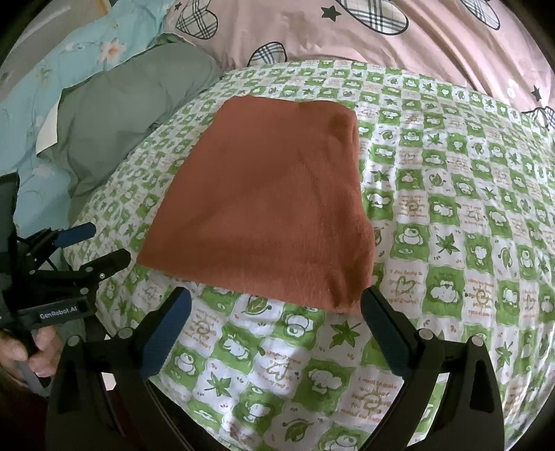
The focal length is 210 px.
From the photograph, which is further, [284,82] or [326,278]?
[284,82]

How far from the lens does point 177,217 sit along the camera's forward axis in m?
0.219

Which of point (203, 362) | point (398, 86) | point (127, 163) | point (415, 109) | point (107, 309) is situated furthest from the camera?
point (127, 163)

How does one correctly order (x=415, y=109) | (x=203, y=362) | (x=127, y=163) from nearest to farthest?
(x=203, y=362) → (x=415, y=109) → (x=127, y=163)

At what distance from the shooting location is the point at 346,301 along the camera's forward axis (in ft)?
0.491

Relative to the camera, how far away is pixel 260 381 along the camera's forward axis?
147 millimetres

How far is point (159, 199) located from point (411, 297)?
1.142ft

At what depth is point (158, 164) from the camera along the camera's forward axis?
1.189ft

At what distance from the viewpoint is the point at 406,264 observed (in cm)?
16.2

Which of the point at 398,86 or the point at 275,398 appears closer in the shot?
the point at 275,398

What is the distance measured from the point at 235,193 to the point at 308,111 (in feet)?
0.582

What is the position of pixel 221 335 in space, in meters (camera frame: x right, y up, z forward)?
(-0.048, -0.096, 0.172)

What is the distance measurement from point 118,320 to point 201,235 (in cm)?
16.6

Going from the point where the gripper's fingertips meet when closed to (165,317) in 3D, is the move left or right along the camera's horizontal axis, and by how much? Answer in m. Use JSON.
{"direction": "left", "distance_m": 0.049}

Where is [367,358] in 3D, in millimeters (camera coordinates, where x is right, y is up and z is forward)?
(70, -98, 129)

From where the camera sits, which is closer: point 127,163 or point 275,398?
point 275,398

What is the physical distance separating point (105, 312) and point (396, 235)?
0.372 m

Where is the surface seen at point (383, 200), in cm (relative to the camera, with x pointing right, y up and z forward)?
(12.2, 3.3, 21.9)

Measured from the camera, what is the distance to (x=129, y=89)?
1.196ft

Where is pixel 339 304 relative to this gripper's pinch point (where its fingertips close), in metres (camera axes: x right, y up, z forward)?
(0.048, -0.021, 0.022)

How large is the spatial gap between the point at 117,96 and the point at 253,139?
0.436 m

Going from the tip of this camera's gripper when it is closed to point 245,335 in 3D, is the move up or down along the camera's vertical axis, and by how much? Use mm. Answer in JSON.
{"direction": "down", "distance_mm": 57}

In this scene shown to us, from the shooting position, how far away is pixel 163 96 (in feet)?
1.436

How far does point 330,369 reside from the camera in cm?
13.6

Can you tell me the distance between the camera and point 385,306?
0.282 feet

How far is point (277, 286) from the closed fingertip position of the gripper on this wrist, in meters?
0.041

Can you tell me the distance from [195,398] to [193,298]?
0.104 metres
